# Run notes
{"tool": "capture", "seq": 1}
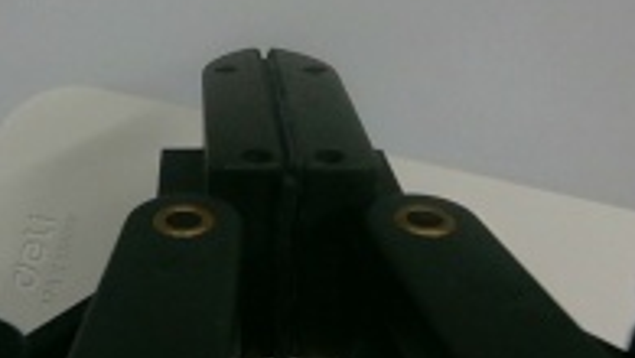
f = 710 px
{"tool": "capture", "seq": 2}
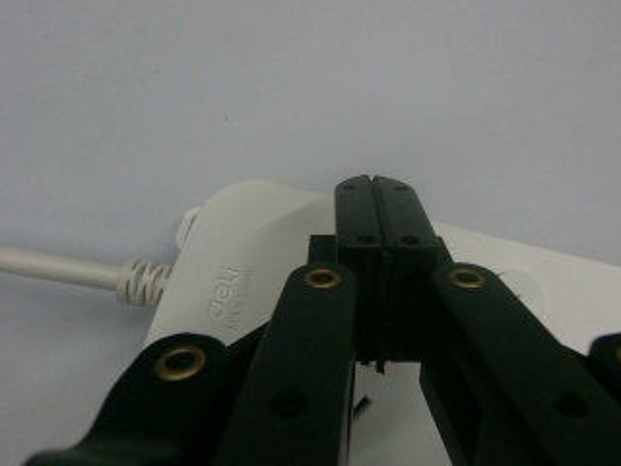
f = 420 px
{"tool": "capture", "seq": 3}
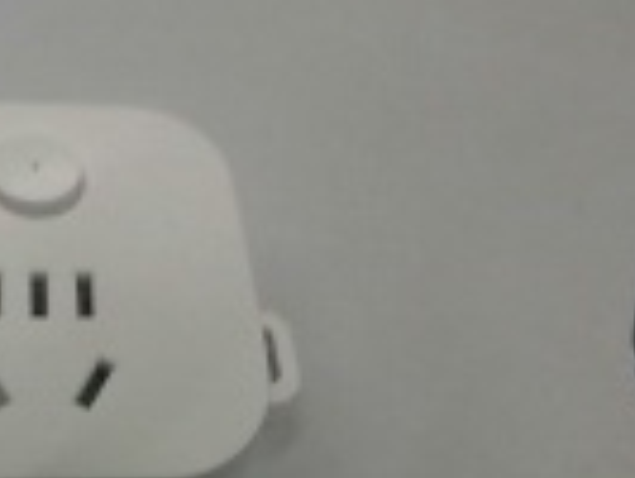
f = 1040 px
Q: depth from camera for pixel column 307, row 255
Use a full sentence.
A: Seen from the camera, pixel column 307, row 255 lies at a depth of 20 centimeters.
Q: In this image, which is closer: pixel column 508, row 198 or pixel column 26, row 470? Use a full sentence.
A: In the depth comparison of pixel column 508, row 198 and pixel column 26, row 470, the closer one is pixel column 26, row 470.
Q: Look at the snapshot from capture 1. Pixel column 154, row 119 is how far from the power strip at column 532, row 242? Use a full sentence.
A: The 3D distance between the power strip at column 532, row 242 and pixel column 154, row 119 comes to 7 centimeters.
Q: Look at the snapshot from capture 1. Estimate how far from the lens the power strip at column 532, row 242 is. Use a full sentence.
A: The z-distance from the camera to the power strip at column 532, row 242 is 14 centimeters.
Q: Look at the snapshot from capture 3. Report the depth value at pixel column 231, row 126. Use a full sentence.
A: Along the camera's viewing axis, pixel column 231, row 126 is 22 centimeters out.
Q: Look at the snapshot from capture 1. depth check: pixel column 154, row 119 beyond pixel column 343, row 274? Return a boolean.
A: True
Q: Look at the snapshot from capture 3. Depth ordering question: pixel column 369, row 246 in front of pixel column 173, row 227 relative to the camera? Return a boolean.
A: False
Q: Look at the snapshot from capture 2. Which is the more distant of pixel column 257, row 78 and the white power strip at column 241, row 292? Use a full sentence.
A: Looking at pixel column 257, row 78 and the white power strip at column 241, row 292, the one further back is pixel column 257, row 78.
